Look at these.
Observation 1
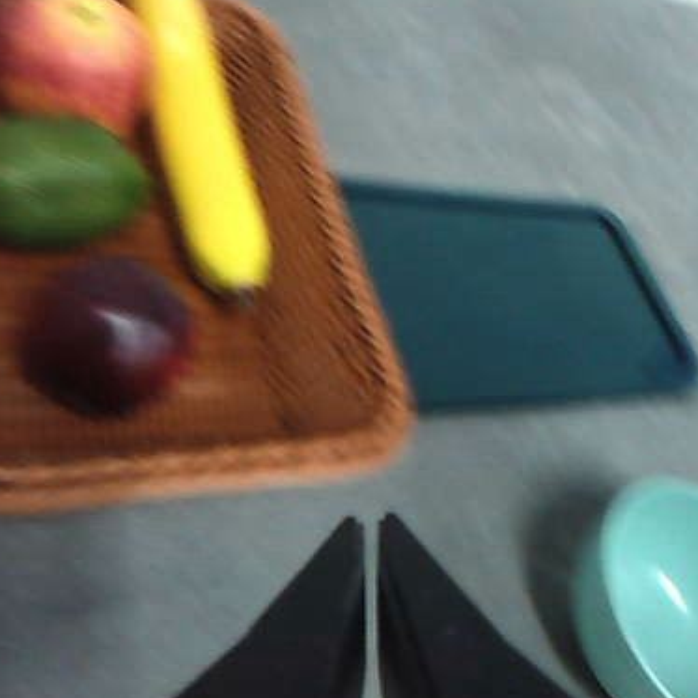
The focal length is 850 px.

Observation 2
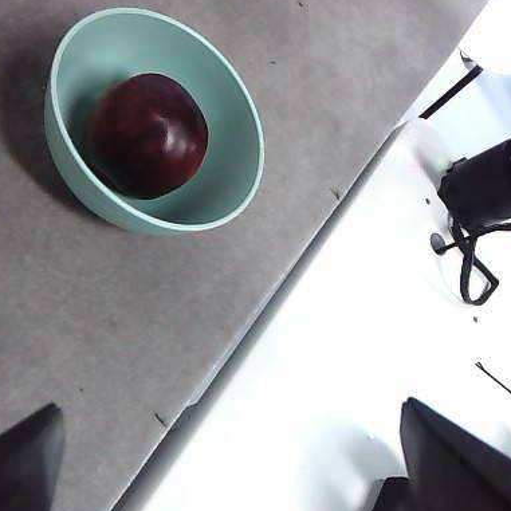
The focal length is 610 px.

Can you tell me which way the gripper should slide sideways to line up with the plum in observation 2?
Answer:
Left.
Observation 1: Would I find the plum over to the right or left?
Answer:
Left.
